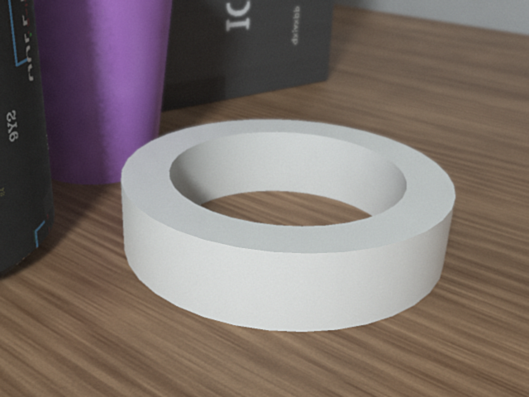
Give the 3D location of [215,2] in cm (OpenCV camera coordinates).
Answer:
(-2.5, -9.8, 34.1)

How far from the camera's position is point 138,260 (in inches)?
7.83

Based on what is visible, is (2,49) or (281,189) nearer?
(2,49)

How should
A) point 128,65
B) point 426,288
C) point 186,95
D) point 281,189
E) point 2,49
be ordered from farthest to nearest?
point 186,95, point 281,189, point 128,65, point 426,288, point 2,49

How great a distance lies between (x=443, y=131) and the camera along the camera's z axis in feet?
1.105

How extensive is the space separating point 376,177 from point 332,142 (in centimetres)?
2.2

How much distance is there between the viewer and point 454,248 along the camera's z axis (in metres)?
0.227

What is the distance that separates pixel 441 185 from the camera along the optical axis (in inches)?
8.43

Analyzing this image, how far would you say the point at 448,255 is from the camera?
0.731 feet

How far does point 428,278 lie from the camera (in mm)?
197

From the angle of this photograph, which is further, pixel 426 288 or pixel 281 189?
pixel 281 189

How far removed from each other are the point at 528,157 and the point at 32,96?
0.219 meters

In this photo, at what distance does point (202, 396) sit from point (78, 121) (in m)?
0.128

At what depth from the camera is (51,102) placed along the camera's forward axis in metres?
0.245

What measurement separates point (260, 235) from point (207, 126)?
87mm

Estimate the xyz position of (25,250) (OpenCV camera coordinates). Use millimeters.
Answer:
(-70, 15, 198)

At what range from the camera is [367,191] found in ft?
0.809

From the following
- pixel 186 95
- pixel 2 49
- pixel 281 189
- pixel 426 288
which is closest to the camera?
pixel 2 49

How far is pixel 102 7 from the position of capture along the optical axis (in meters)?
0.227

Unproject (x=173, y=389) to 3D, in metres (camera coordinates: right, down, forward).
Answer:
(-0.021, 0.045, 0.159)

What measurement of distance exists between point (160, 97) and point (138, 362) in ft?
0.426
